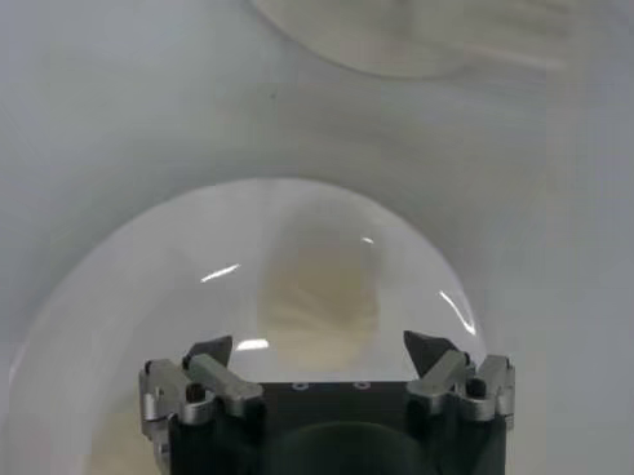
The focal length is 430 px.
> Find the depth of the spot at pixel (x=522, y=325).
Estimated at 34.7 centimeters.
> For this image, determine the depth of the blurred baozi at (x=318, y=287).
Depth: 28.7 centimeters.
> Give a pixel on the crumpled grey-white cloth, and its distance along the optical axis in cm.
I'd need a view that shows the crumpled grey-white cloth, and this one doesn't.
